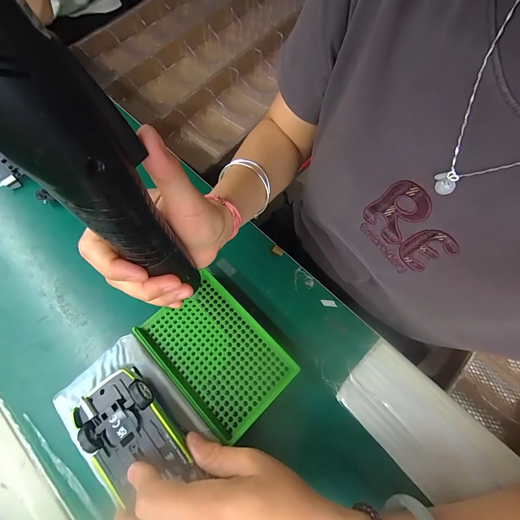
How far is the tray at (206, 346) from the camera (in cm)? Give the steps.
Edges: (162, 308), (260, 415)
Physical size ≈ 14.2 cm
Size in the image = √((260 − 162)² + (415 − 308)²) = 145 px
Focal length ≈ 270 px
Depth = focal length × physical size / size in the image = 270 × 14.2 / 145 = 26.4 cm
